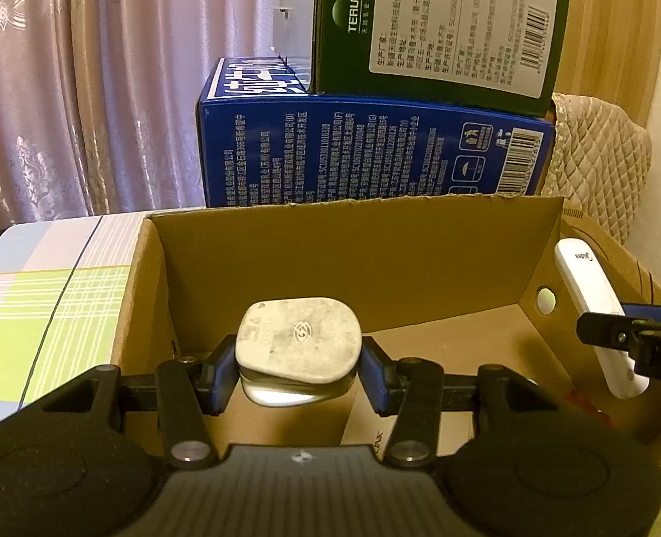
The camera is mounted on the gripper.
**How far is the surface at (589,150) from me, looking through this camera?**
About 51.6cm from the camera.

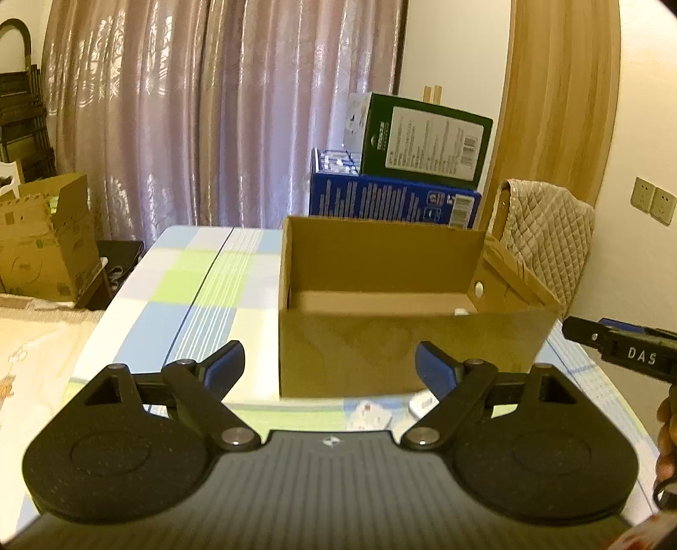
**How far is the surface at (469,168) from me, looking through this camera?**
About 45.6cm from the camera.

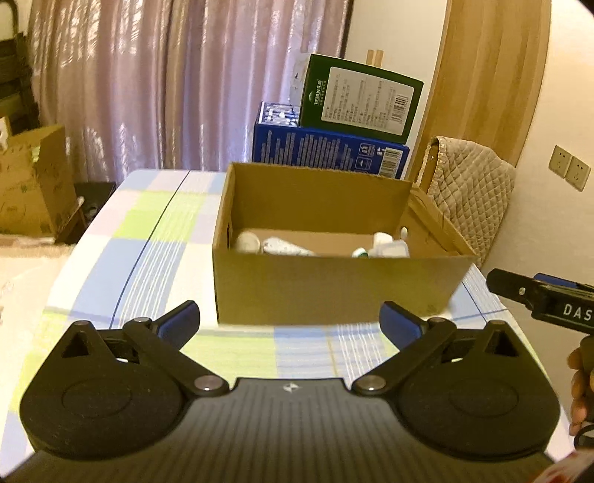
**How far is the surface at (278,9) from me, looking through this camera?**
About 102.1cm from the camera.

